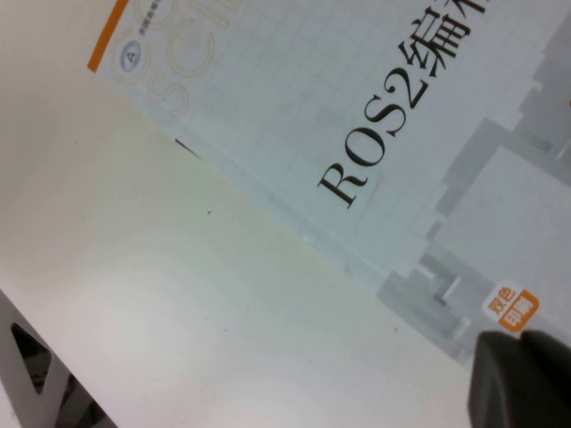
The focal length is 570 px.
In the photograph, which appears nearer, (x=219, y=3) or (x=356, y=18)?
(x=356, y=18)

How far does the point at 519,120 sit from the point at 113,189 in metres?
0.209

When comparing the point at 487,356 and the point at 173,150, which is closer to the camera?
the point at 487,356

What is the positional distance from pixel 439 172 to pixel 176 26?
5.38 inches

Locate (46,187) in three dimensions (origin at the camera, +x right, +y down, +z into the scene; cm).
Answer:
(-13.8, -1.5, 33.3)

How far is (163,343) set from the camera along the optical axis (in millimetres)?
291

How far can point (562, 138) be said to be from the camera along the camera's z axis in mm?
184

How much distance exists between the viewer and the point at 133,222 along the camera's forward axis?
302mm

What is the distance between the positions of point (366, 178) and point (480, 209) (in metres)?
0.043

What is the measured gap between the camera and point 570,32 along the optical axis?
7.19 inches

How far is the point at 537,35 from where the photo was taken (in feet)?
0.615

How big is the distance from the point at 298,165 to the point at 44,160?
0.587ft

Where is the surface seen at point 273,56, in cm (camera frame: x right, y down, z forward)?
(-0.5, -6.4, 23.5)

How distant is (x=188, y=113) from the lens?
0.256m

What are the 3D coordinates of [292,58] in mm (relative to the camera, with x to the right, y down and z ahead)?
(3, -62, 230)

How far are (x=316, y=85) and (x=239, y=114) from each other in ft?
0.123

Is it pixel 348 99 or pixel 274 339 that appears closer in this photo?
pixel 348 99

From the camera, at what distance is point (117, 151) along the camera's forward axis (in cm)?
30.8

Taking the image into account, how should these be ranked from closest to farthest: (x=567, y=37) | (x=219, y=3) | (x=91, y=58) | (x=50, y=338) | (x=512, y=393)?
1. (x=512, y=393)
2. (x=567, y=37)
3. (x=219, y=3)
4. (x=91, y=58)
5. (x=50, y=338)

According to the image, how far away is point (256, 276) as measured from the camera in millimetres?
267

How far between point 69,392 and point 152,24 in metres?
0.287

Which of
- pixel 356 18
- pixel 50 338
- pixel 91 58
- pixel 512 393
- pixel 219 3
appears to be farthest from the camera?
pixel 50 338

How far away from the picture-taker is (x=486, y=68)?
0.639 feet
